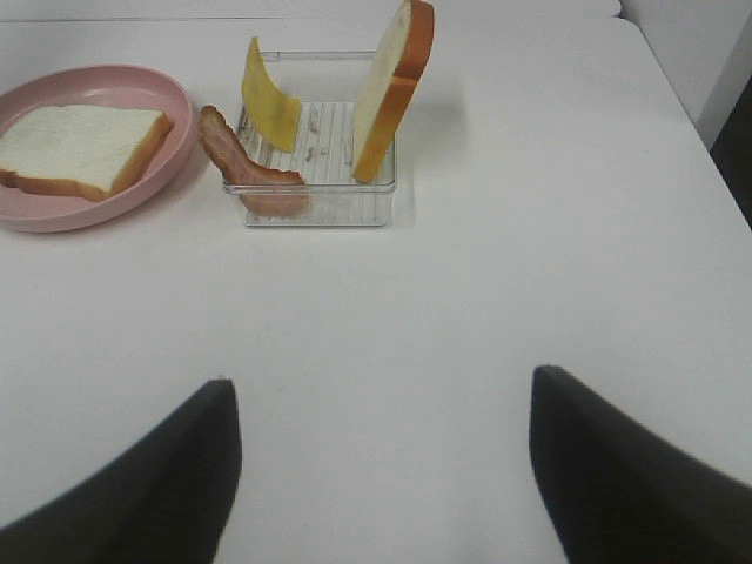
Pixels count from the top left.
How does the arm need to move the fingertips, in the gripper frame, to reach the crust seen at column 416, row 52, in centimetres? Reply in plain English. To land the fingertips on the crust seen at column 416, row 52, translate the gripper 3.3 cm right, 6.2 cm up and 31.9 cm forward.
